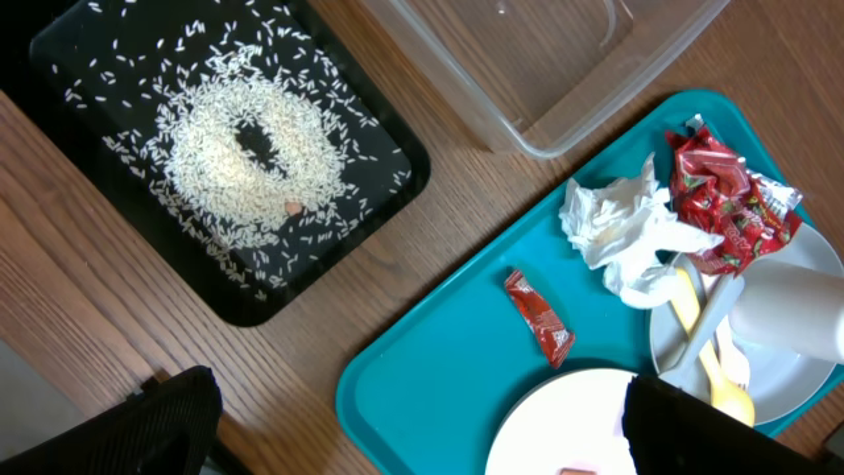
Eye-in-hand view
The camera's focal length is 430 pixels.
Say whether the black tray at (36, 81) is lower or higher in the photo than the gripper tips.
Higher.
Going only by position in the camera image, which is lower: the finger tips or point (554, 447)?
Point (554, 447).
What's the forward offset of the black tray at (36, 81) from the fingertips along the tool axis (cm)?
24.9 cm.
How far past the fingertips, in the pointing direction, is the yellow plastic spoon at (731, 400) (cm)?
19.3 cm.
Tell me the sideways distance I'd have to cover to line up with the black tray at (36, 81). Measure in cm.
Left by 27.5 cm.
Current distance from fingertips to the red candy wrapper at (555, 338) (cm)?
27.9 cm.
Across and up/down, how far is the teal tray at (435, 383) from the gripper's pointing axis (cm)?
Right by 1.1 cm; down by 19.4 cm.
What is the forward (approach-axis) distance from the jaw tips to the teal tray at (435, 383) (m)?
0.197 m.
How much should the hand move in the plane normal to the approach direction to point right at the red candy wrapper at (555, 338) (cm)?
Right by 10.8 cm; down by 15.4 cm.
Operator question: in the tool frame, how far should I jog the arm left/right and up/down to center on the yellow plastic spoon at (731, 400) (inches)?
Right by 10.3 in; down by 8.2 in.
